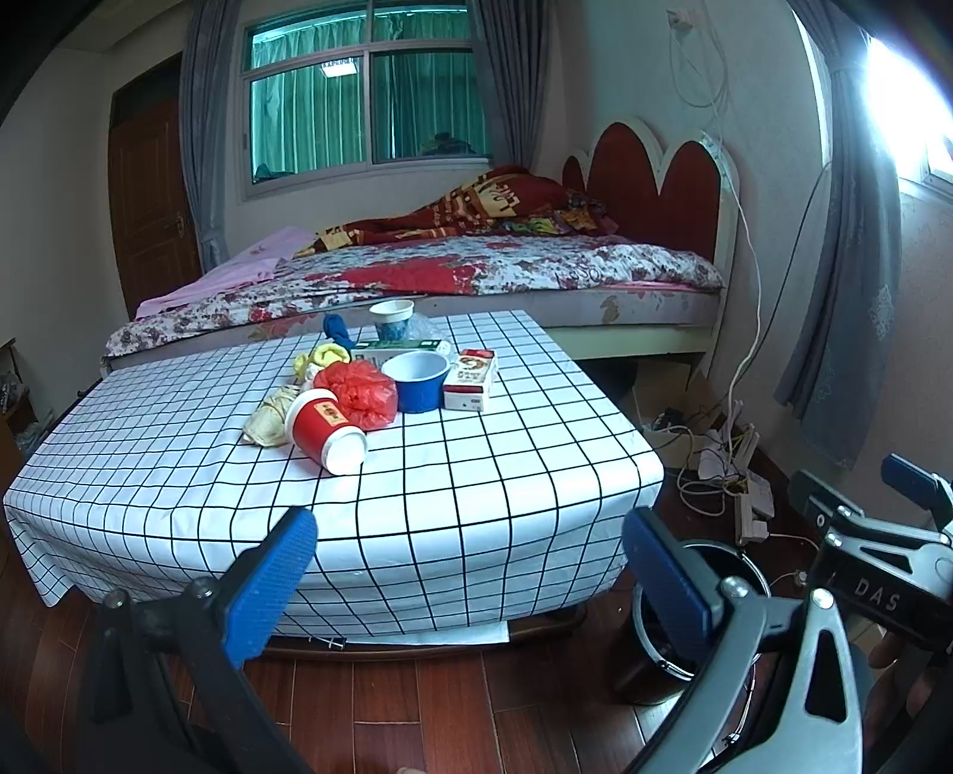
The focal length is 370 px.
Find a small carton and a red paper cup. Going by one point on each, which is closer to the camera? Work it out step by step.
Small carton: at (471, 380), depth: about 44.3 cm
Red paper cup: at (325, 430), depth: about 33.8 cm
Depths: 33.8 < 44.3
Closer to the camera: red paper cup
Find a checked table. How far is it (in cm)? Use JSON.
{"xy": [477, 477], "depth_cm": 34.6}
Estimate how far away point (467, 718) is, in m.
0.443
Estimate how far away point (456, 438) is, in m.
0.402
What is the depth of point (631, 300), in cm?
87.5
